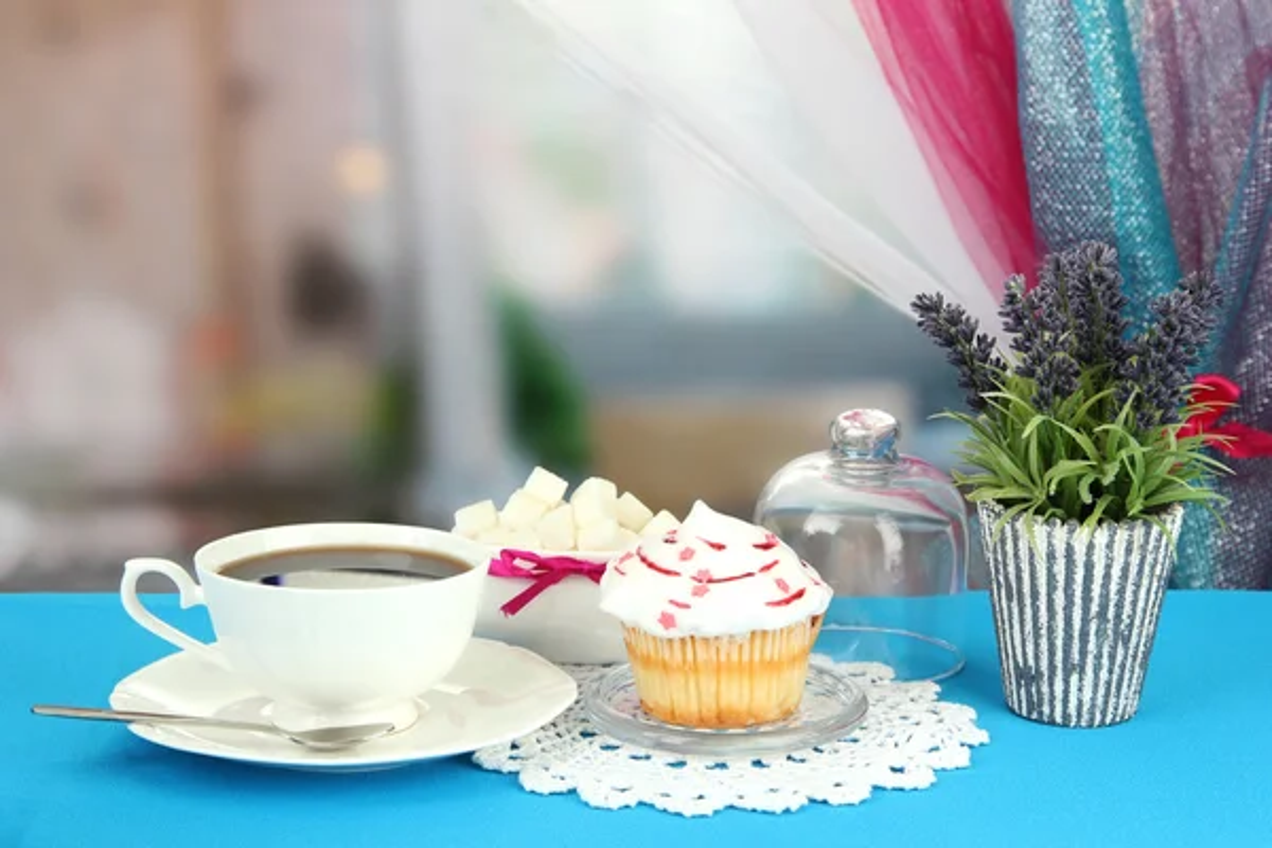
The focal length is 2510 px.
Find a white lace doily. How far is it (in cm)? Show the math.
Location: (749, 781)
Edges: (478, 764), (986, 738)
Span in the image = sqrt((986 - 478)^2 + (764 - 738)^2) = 509 px
Actual span ≈ 15.9 cm
Depth = focal length * actual span / span in the image = 2510 * 15.9 / 509 = 78.4 cm
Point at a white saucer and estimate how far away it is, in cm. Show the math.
Location: (442, 728)
Edges: (115, 707), (577, 694)
Span in the image = sqrt((577 - 115)^2 + (707 - 694)^2) = 462 px
Actual span ≈ 15.0 cm
Depth = focal length * actual span / span in the image = 2510 * 15.0 / 462 = 81.5 cm
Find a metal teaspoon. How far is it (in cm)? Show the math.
Location: (164, 717)
Edges: (32, 709), (393, 730)
Span in the image = sqrt((393 - 32)^2 + (730 - 709)^2) = 362 px
Actual span ≈ 11.1 cm
Depth = focal length * actual span / span in the image = 2510 * 11.1 / 362 = 77.0 cm
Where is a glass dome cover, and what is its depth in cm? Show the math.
Location: (878, 545)
Edges: (832, 422), (933, 679)
Span in the image = sqrt((933 - 832)^2 + (679 - 422)^2) = 276 px
Actual span ≈ 10.3 cm
Depth = focal length * actual span / span in the image = 2510 * 10.3 / 276 = 93.7 cm
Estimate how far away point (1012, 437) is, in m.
0.836
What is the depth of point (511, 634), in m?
0.881
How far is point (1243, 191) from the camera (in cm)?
120.1
